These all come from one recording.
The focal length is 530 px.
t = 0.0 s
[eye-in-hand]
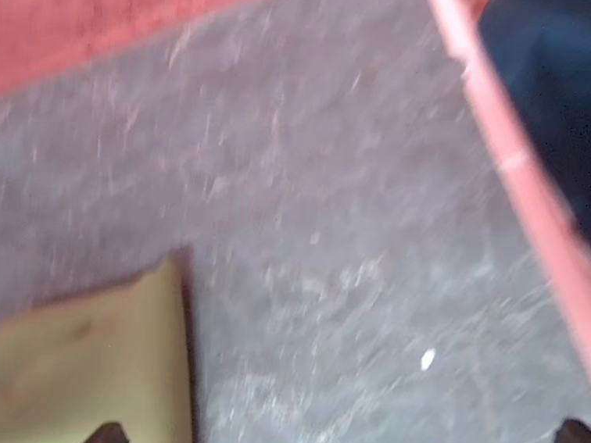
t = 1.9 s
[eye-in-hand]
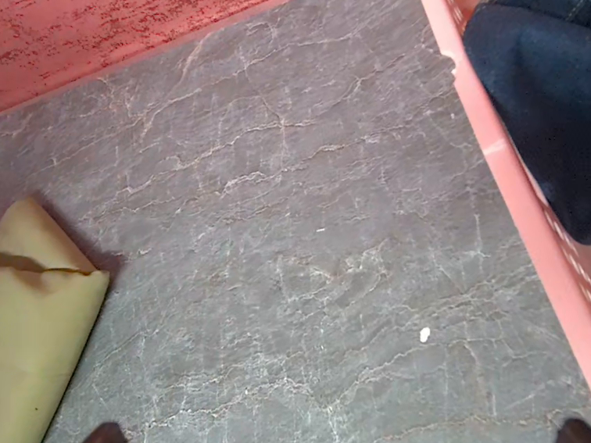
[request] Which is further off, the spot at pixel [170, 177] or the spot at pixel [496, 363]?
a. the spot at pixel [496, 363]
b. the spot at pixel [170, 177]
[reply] b
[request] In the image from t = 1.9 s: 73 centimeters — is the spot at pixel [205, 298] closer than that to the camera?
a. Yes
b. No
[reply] a
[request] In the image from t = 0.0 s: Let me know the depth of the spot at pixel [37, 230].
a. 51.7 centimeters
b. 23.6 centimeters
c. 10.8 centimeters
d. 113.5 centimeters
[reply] a
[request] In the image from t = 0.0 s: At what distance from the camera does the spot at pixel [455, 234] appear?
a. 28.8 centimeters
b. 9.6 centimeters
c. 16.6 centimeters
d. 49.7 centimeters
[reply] a
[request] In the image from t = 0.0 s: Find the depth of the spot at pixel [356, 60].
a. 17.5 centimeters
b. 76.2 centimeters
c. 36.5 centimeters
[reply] c
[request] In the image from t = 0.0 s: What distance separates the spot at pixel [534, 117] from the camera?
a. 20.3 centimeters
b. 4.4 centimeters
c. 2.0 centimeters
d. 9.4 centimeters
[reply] a
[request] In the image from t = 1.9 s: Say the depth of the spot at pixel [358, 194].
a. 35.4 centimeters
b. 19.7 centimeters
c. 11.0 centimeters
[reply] a
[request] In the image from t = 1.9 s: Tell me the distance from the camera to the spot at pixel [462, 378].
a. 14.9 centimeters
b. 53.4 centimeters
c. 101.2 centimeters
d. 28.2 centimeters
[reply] d
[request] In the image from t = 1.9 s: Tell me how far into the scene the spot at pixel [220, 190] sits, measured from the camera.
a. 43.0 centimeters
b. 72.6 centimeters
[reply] a
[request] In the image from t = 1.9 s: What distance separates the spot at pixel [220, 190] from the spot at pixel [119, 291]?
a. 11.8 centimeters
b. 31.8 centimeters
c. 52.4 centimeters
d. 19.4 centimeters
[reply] a
